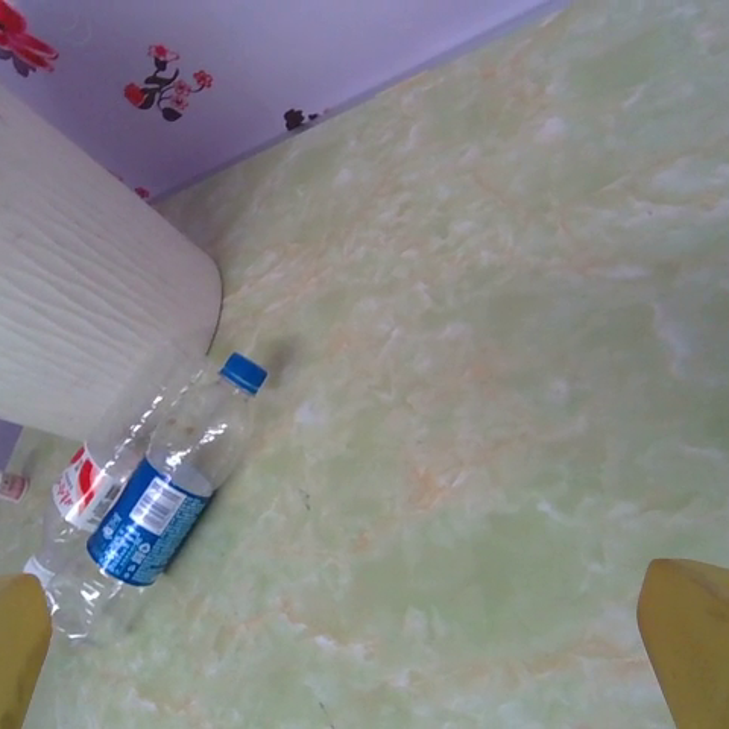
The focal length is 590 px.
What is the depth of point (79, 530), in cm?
44.6
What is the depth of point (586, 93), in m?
0.38
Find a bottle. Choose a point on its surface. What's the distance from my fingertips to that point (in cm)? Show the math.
Where the fingertips would meet: at (341, 597), depth ≈ 9.3 cm
Bottle: at (196, 448), depth ≈ 41.1 cm
Forward = object depth - fingertip depth = 41.1 - 9.3 = 31.8 cm
Right of the fingertips ≈ -9.5 cm
Down from the fingertips ≈ 2.1 cm
Total distance = √(forward² + right² + down²) = √(31.8² + (-9.5)² + 2.1²) = 33.3 cm
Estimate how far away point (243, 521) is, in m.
0.41
